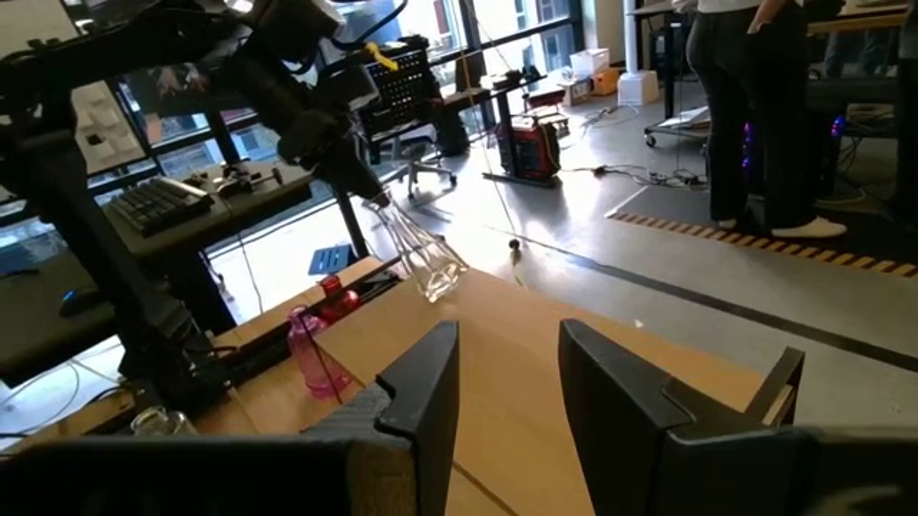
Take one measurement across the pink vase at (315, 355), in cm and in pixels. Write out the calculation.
True size ≈ 13.2 cm
Endpoints: (297, 309), (332, 396)
Apparent size = √((332 − 297)² + (396 − 309)²) = 94 px
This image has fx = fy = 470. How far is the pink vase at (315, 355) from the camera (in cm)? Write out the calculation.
Depth = focal length × true size / apparent size = 470 × 13.2 / 94 = 66.0 cm
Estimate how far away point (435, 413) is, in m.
0.067
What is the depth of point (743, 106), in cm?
201.2
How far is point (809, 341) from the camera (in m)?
1.630
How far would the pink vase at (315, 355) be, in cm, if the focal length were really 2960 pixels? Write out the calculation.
Depth = focal length × true size / apparent size = 2960 × 13.2 / 94 = 415.7 cm
